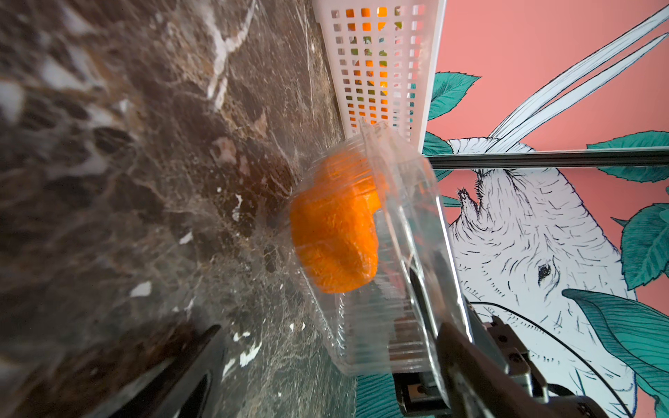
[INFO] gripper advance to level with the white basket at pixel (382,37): 0.183m
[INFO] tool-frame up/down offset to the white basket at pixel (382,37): 0.117m up
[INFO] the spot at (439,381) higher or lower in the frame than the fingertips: Lower
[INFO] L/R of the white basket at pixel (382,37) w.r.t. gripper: Right
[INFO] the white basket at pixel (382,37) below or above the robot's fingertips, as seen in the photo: Above
